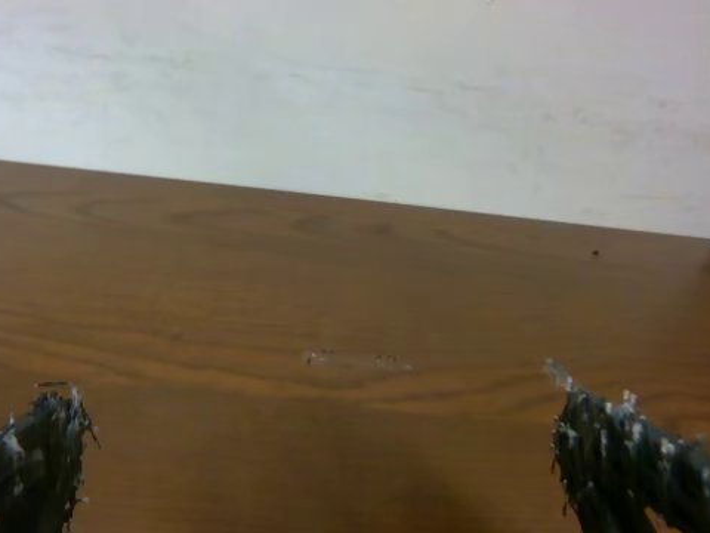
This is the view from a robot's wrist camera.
range offset the spot at pixel (x=484, y=135) behind the spot at pixel (x=301, y=456) (cm):
31
extra depth of the spot at pixel (x=321, y=176) over the spot at pixel (x=429, y=489) (cm):
32
the spot at pixel (x=459, y=222) vs the spot at pixel (x=333, y=511) nearer:
spot at pixel (x=333, y=511)
depth reading for the spot at pixel (x=502, y=350) (cm):
41
measured distance the spot at pixel (x=459, y=222) to the spot at pixel (x=429, y=489) (cm):
39
